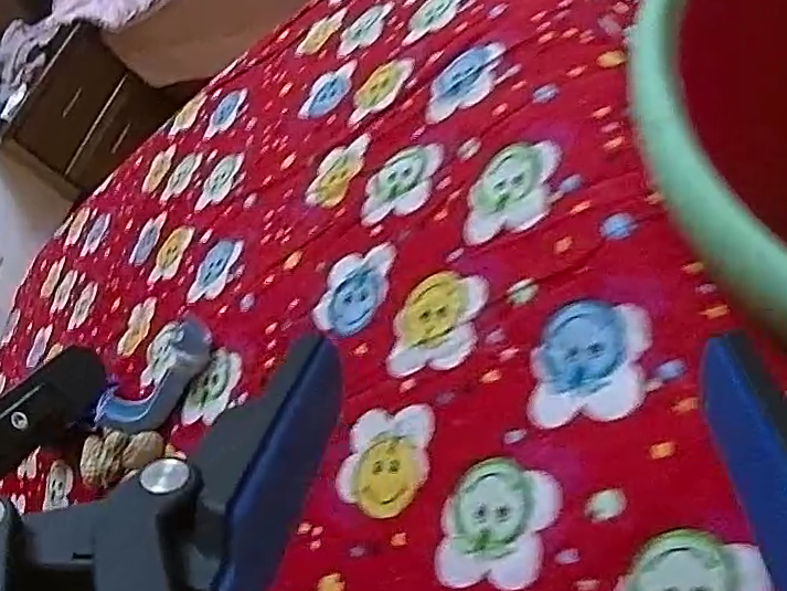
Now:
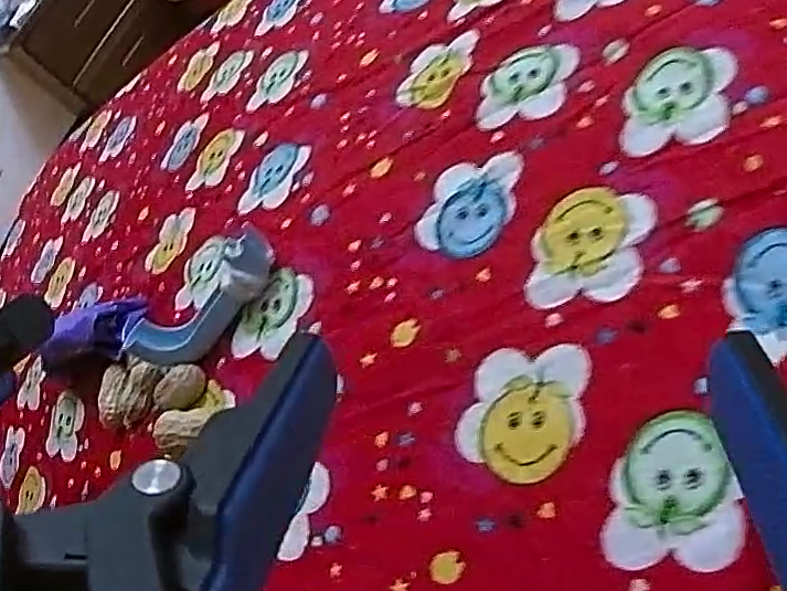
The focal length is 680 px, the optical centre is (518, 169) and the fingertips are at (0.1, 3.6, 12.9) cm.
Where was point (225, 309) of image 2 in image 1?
[174, 385]
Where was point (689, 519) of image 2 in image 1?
[499, 546]
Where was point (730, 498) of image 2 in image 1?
[530, 529]
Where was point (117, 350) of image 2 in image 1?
[94, 423]
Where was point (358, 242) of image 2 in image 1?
[274, 325]
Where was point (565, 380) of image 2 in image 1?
[415, 434]
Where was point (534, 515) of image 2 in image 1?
[390, 543]
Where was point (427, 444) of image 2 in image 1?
[318, 488]
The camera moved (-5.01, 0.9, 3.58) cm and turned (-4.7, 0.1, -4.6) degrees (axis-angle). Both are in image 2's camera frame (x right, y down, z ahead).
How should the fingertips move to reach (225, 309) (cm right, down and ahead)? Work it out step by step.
Match in image 1: (174, 385)
Lens distortion: too large to triangulate
Estimated depth ≈ 23.5 cm
Right of the camera ≈ -11.0 cm
Down from the camera ≈ 5.3 cm
From the fingertips = (right, down, depth) - fingertips = (-11.0, 5.3, 23.5) - (0.1, 3.6, 12.9) = (-11.1, 1.7, 10.6) cm
Is that point where the fingertips would close? no
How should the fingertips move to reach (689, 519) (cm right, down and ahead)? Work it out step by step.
Match in image 1: (499, 546)
Lens distortion: too large to triangulate
Estimated depth ≈ 13.1 cm
Right of the camera ≈ 3.7 cm
Down from the camera ≈ 7.6 cm
From the fingertips = (right, down, depth) - fingertips = (3.7, 7.6, 13.1) - (0.1, 3.6, 12.9) = (3.6, 4.0, 0.2) cm
Is that point where the fingertips would close? no
